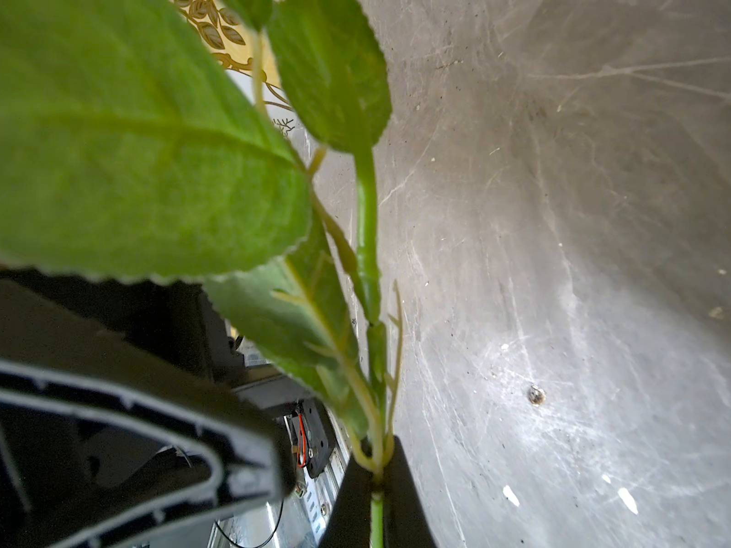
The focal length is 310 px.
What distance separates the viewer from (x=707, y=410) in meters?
0.12

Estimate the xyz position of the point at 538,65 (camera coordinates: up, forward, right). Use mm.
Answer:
(112, 176, 100)

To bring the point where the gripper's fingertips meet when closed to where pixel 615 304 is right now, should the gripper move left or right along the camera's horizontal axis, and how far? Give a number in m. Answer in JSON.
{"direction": "right", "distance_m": 0.114}

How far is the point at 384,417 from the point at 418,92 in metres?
0.25

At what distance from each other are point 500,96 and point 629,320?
14.3 cm

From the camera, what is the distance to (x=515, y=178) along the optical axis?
0.603 feet

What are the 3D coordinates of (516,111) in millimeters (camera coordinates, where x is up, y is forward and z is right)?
(92, 185, 92)

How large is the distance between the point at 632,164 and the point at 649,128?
1.5 centimetres

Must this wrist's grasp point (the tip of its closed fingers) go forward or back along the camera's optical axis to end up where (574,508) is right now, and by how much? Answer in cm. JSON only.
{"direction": "forward", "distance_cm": 5.5}

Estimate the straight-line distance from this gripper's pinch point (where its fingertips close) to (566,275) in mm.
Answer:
130

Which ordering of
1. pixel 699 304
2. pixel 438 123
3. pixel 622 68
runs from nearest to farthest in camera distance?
pixel 699 304 → pixel 622 68 → pixel 438 123

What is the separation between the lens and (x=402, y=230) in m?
0.27

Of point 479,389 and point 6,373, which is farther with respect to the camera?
point 479,389

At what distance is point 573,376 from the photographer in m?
0.15

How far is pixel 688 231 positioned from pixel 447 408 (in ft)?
0.52

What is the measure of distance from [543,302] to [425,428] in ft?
0.41

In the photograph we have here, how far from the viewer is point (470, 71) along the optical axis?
215 millimetres

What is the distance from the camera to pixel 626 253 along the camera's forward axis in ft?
0.45

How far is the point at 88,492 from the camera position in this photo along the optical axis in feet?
0.26

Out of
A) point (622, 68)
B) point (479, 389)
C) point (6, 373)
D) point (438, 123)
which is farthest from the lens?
point (438, 123)

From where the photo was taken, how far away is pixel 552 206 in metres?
0.17

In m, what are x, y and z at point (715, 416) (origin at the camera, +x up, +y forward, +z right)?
(-0.051, 0.113, 0.133)

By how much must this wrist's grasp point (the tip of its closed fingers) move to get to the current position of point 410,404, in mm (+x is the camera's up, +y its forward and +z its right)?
(-47, 150, 33)

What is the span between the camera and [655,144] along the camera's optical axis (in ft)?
0.43

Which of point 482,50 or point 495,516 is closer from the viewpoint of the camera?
point 495,516

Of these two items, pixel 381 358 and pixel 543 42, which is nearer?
pixel 381 358

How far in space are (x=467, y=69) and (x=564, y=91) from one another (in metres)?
0.08
